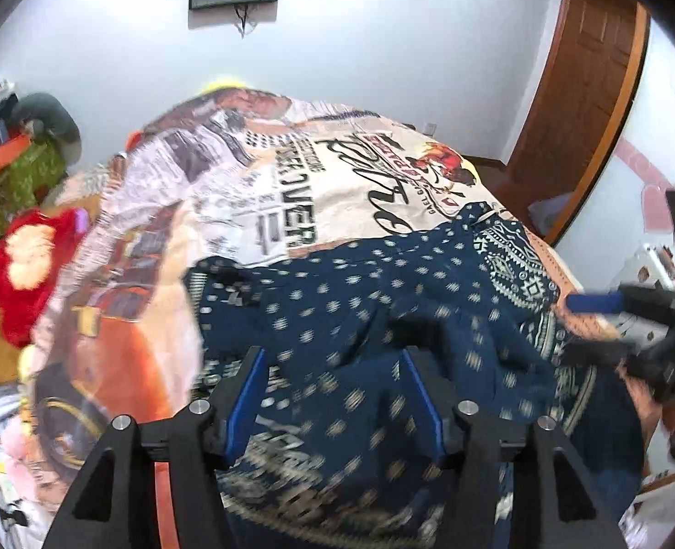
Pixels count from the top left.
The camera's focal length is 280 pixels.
Q1. Looking at this photo, what's the depth of the spot at x=197, y=223?
A1. 36.7 cm

Q2. Report the depth value at the navy patterned garment at x=379, y=316.
A2. 27.0 cm

Q3. Need to know how much deeper the spot at x=207, y=120 is than the spot at x=310, y=302.
A3. 25.8 cm

Q4. How far into the scene is the spot at x=325, y=95, counting from the camera?
A4. 131.0 cm

Q5. the spot at x=387, y=206 or the spot at x=108, y=404 nearer to camera
A5. the spot at x=108, y=404

Q6. Depth to the spot at x=325, y=300, please.
A6. 27.7 cm

